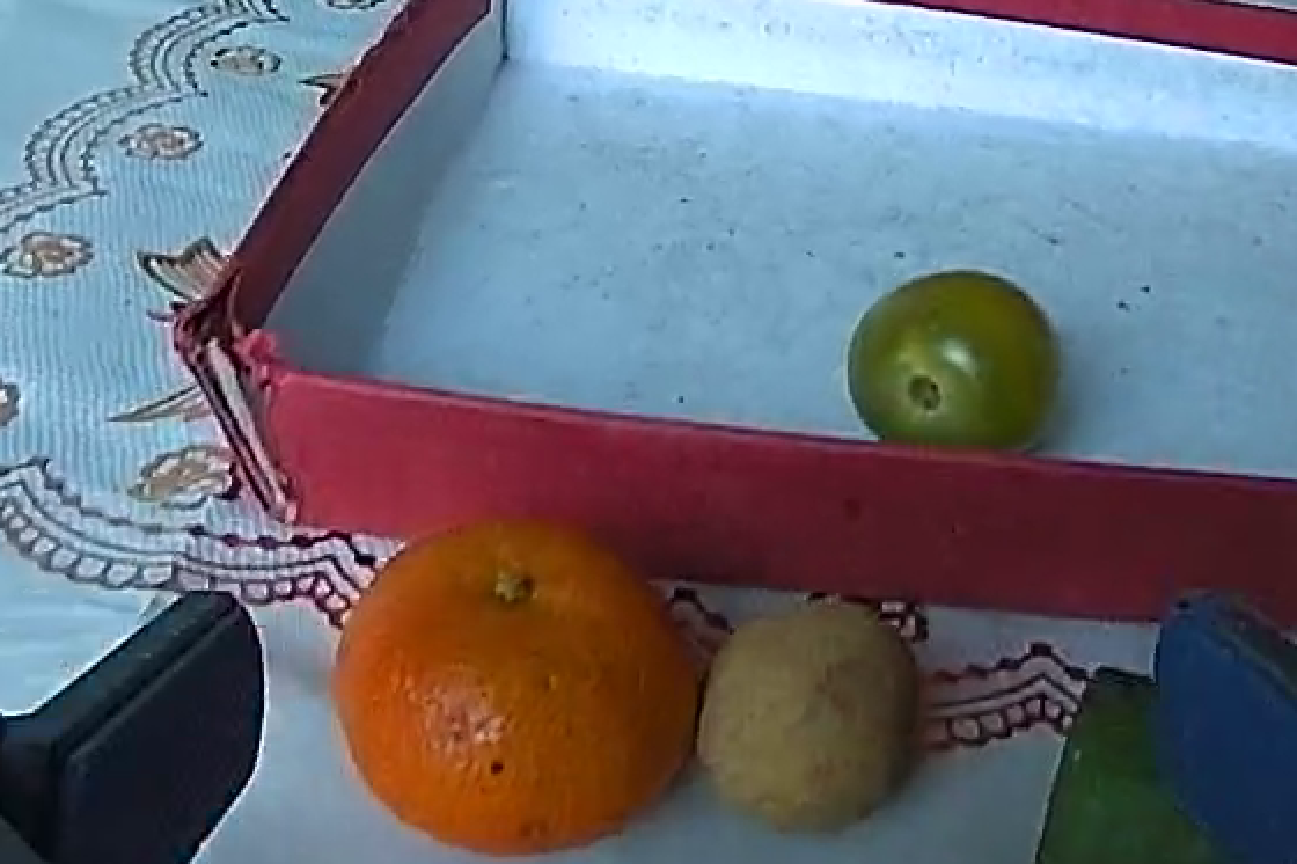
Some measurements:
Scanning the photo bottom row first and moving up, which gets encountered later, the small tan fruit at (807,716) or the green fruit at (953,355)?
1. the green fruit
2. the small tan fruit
1. the green fruit

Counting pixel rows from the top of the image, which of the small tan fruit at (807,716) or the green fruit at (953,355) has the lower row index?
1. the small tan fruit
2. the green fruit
2. the green fruit

